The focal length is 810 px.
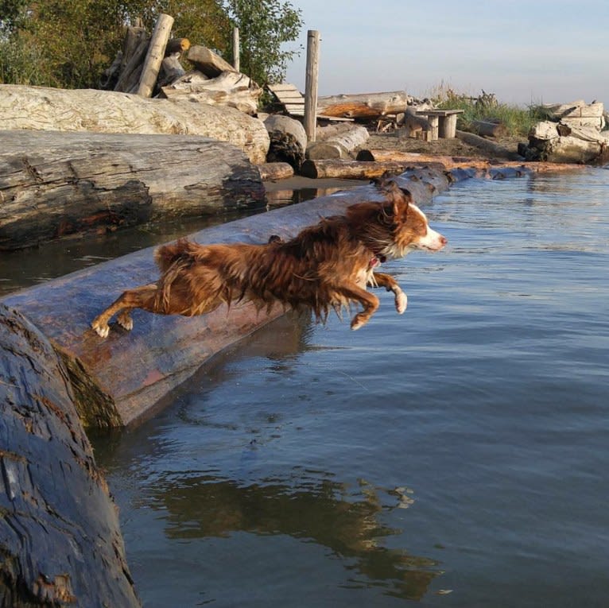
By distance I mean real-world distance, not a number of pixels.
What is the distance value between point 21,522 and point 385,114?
109 ft

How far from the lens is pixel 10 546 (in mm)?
2369

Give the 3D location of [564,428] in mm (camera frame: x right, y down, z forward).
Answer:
(1596, 767, 5008)

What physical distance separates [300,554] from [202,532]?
0.52 meters

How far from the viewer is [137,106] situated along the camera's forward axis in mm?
16391

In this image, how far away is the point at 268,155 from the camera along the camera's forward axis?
21.9 m

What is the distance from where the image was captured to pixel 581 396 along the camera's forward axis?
18.1 ft

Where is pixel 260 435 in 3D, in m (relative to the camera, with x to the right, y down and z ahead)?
(-0.27, 0.81, 5.06)

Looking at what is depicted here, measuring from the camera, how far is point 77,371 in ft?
16.9

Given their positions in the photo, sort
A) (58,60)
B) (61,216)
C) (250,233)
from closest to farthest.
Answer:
(250,233)
(61,216)
(58,60)

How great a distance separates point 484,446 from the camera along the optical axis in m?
4.80

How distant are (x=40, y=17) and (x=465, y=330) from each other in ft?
87.9

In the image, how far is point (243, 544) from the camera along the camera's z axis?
375 centimetres

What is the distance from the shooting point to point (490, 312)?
7.87 meters

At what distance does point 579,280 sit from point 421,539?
6.33 meters

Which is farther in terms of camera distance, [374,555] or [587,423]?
[587,423]

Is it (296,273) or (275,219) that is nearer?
(296,273)

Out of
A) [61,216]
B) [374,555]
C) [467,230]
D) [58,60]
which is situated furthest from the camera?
[58,60]

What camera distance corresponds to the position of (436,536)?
383 cm

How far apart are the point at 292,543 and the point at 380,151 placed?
75.9 ft

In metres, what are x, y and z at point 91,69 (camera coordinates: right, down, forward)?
(-7.53, -8.27, 28.73)

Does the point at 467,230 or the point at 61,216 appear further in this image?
the point at 467,230

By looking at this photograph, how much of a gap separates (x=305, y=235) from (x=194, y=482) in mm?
1920
